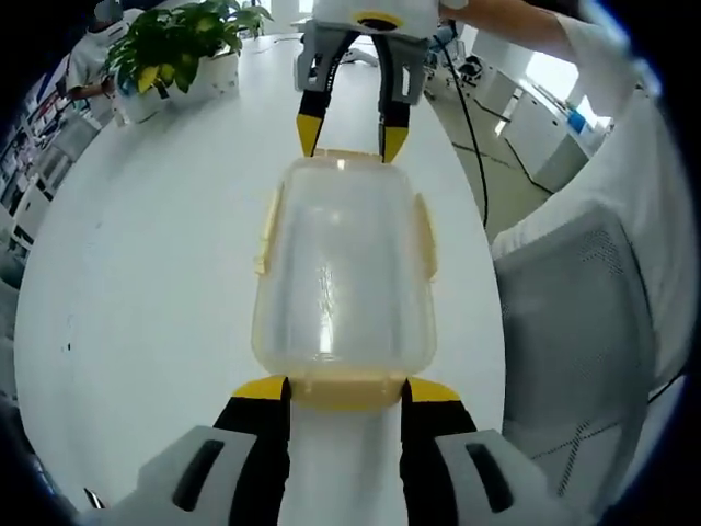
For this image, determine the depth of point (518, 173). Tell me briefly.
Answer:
The range from the camera to point (518, 173) is 1.604 m.
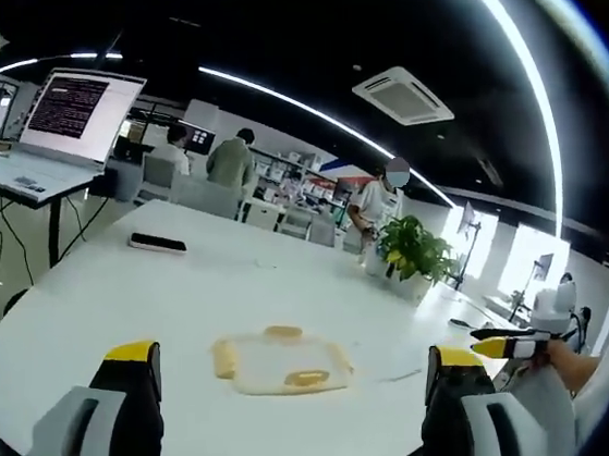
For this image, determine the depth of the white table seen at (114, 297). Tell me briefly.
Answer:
The range from the camera to the white table seen at (114, 297) is 0.240 m.
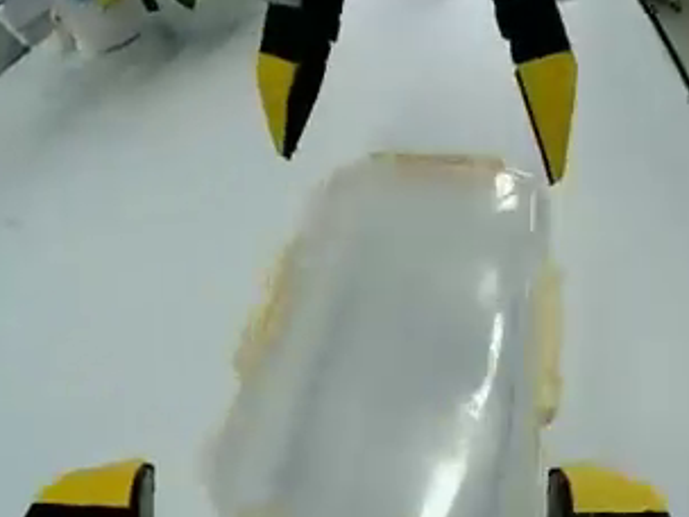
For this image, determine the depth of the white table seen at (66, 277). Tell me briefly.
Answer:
The range from the camera to the white table seen at (66, 277) is 0.330 m.
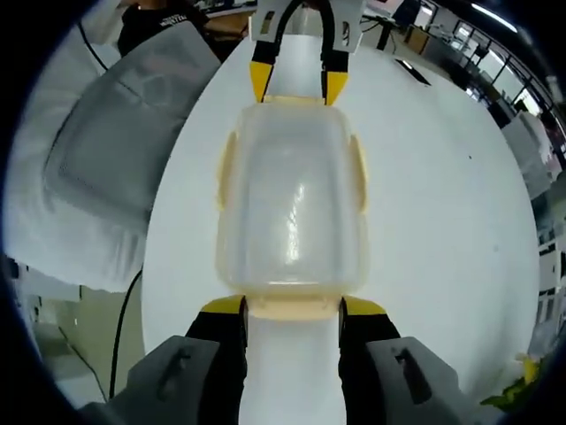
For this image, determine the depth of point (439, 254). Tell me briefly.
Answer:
The range from the camera to point (439, 254) is 0.193 m.
